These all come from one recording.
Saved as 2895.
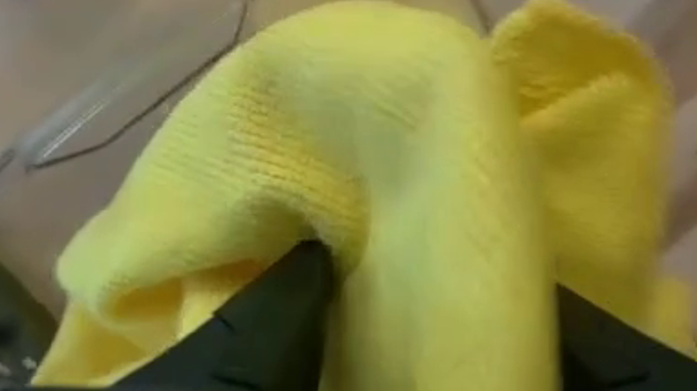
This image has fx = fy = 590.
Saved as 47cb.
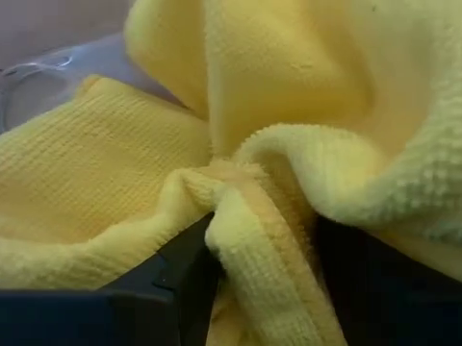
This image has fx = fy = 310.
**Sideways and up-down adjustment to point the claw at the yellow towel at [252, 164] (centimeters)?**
left: 0.8 / up: 2.6

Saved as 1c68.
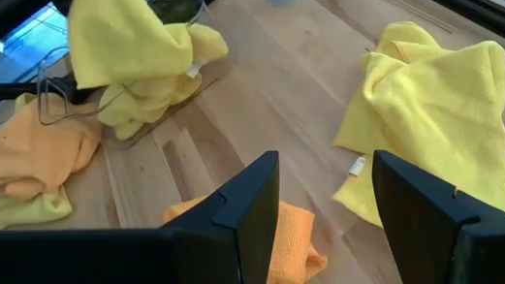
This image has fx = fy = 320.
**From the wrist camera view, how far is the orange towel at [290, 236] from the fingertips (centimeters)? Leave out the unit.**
18.3

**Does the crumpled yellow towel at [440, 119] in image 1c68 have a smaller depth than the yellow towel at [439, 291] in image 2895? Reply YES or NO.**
NO

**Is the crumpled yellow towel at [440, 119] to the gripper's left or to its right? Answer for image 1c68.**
right

